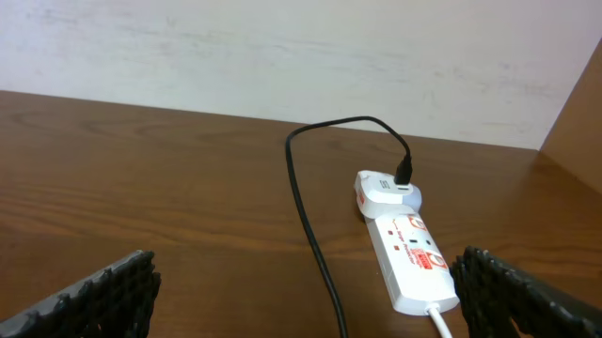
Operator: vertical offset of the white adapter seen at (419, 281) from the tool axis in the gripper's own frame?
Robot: 144 mm down.
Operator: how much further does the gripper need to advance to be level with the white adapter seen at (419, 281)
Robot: Approx. 143 mm.
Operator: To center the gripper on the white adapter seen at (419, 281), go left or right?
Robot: Right.
